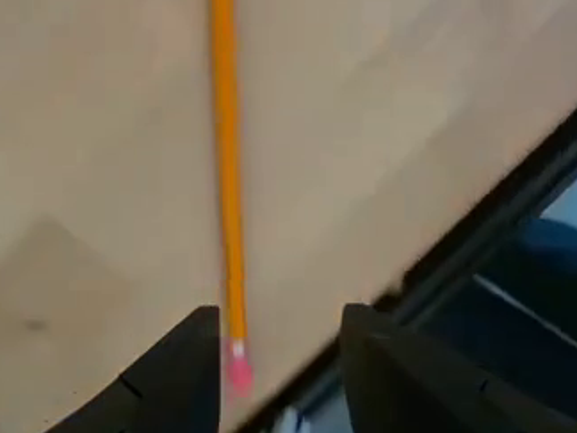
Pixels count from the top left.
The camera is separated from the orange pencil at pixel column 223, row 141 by 220 millimetres.
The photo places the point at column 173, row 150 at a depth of 217 millimetres.
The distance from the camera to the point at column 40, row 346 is 226 millimetres.
